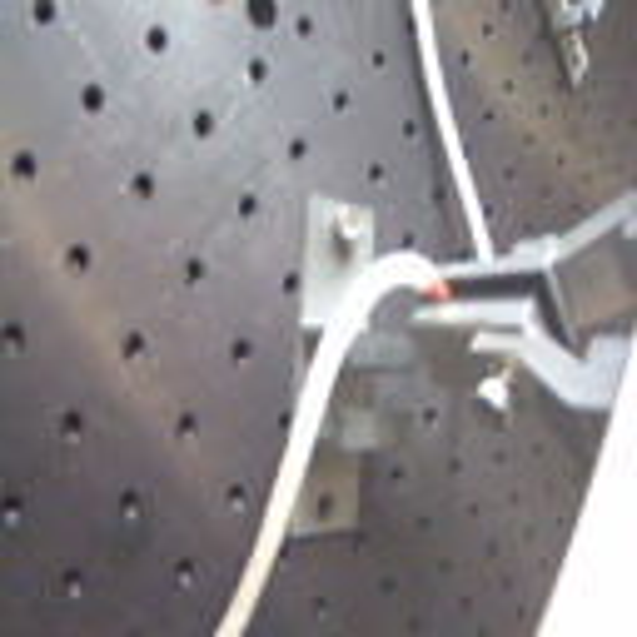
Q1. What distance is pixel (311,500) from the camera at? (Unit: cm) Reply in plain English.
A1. Measured from the camera, pixel (311,500) is 16.8 cm away.

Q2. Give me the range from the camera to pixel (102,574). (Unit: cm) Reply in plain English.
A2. Seen from the camera, pixel (102,574) lies at a depth of 13.1 cm.

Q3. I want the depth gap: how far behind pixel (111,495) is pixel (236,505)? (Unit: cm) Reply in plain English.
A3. The depth of pixel (236,505) minus the depth of pixel (111,495) comes out to 2.4 cm.

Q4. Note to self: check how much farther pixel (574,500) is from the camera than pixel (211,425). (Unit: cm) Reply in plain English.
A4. The depth gap between pixel (211,425) and the farther pixel (574,500) is 13.4 cm.

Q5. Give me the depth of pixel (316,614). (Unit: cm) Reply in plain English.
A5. Measured from the camera, pixel (316,614) is 17.5 cm away.

